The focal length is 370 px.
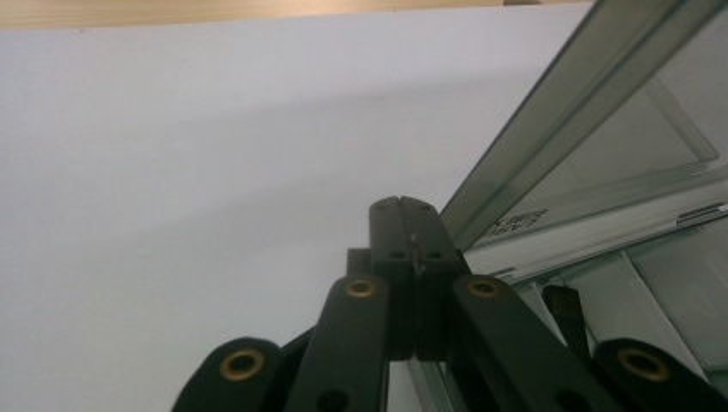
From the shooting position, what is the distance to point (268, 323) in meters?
0.158

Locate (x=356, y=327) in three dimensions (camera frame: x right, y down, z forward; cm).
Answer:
(-0.1, 2.0, 6.2)

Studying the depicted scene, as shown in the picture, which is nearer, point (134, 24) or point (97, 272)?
point (97, 272)

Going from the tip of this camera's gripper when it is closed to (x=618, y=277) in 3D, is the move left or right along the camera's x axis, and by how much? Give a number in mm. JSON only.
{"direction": "right", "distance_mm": 112}

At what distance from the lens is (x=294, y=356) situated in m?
0.064

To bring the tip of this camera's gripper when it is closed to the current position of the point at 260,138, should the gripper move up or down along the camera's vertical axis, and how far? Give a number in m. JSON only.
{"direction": "up", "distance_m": 0.043}

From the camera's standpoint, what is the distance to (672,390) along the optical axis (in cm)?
5.1

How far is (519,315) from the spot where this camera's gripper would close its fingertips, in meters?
0.053

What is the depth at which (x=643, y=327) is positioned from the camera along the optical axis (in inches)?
6.82

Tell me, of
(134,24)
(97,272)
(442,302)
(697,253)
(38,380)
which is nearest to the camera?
(442,302)

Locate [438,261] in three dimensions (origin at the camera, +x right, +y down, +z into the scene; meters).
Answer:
(0.016, 0.012, 0.079)

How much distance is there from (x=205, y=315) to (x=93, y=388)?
0.044 meters

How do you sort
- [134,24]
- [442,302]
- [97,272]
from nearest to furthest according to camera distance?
1. [442,302]
2. [97,272]
3. [134,24]

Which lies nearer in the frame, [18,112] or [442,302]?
[442,302]

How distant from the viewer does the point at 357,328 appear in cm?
6.2

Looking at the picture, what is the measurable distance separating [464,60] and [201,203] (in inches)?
7.77

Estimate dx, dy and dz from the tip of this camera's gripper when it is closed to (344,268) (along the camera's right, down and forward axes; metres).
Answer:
(-0.019, 0.023, 0.062)

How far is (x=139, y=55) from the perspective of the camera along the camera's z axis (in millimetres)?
213

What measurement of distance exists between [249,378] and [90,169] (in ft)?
0.562

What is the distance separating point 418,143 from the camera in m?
0.218

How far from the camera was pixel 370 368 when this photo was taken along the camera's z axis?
5.3cm

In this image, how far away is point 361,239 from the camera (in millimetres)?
184

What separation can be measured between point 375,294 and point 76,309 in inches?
5.56

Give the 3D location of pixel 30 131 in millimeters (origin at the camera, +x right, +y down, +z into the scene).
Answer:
(-161, -36, 179)

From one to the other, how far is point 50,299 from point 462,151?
0.210m

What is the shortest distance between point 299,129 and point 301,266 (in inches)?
3.14

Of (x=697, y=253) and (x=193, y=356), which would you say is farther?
(x=697, y=253)
